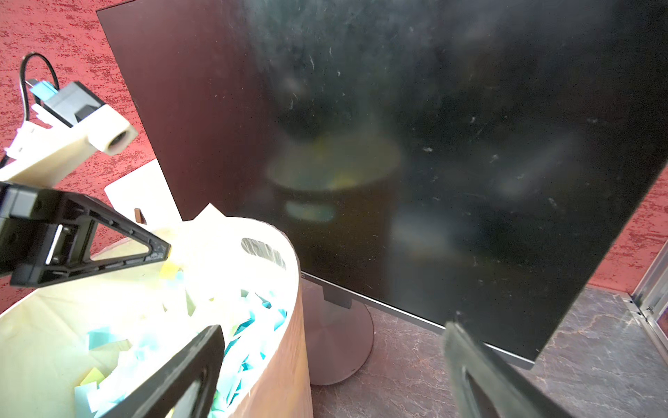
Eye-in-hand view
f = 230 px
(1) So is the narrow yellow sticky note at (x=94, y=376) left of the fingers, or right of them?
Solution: left
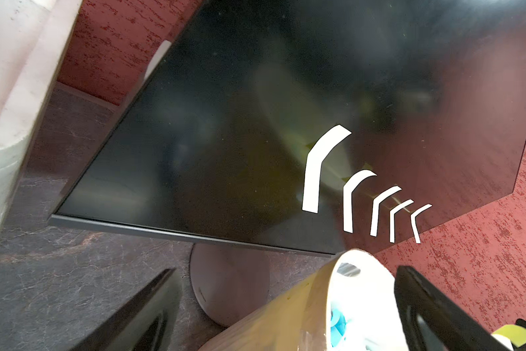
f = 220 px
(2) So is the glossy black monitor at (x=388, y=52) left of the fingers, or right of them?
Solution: right
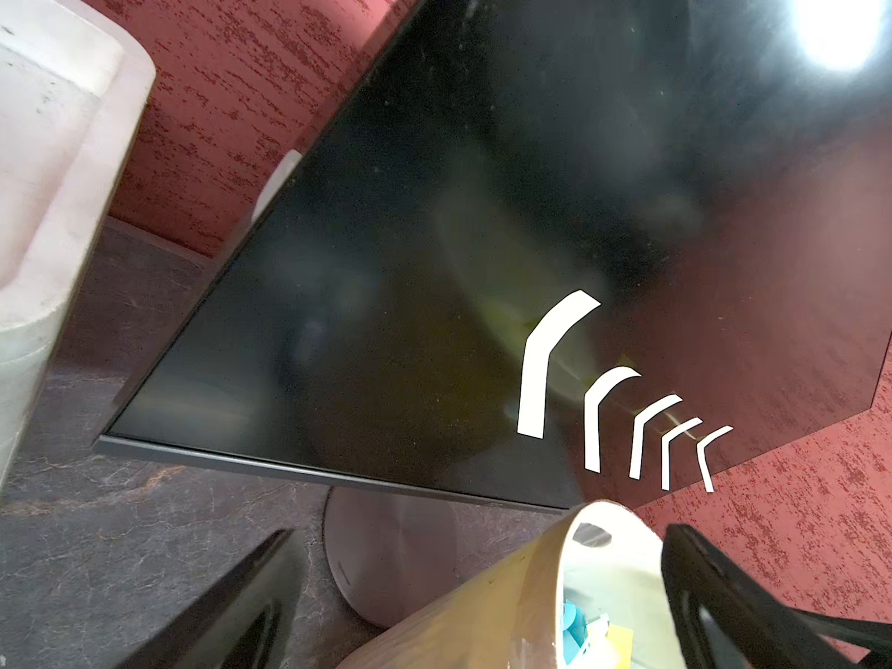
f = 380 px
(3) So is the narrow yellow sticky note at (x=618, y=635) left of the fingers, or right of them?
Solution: right
